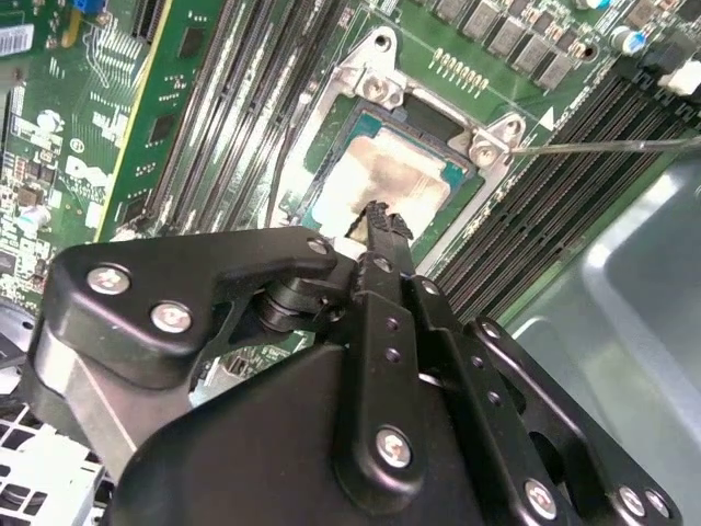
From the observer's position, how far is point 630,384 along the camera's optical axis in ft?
0.480

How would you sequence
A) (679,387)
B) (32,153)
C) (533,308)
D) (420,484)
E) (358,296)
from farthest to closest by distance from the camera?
(533,308) → (32,153) → (679,387) → (358,296) → (420,484)

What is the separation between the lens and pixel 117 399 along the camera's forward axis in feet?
0.203

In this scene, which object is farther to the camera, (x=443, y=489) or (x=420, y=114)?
(x=420, y=114)

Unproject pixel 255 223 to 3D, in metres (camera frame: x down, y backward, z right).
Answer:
(-0.016, -0.181, -0.038)

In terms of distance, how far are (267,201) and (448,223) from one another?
0.074 metres

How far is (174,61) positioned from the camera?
0.415 feet

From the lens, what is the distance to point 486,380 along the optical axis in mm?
90

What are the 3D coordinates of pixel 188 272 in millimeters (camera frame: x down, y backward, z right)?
(2, -80, -29)

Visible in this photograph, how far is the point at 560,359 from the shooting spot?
0.580ft

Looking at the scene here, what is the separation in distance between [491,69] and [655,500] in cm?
12.9

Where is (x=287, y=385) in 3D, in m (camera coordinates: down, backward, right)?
(0.020, -0.071, -0.010)

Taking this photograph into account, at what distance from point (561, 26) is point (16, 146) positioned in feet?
0.656

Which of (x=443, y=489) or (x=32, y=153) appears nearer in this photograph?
(x=443, y=489)

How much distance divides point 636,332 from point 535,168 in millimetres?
70

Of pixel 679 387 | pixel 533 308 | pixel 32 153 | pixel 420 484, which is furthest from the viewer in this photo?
pixel 533 308

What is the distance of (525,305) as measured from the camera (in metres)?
0.202

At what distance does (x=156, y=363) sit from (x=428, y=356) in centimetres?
6.2

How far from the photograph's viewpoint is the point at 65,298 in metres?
0.063

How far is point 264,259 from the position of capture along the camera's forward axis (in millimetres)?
97

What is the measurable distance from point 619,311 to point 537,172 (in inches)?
2.41

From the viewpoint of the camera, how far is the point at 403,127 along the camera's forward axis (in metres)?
0.155

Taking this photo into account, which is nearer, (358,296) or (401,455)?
(401,455)
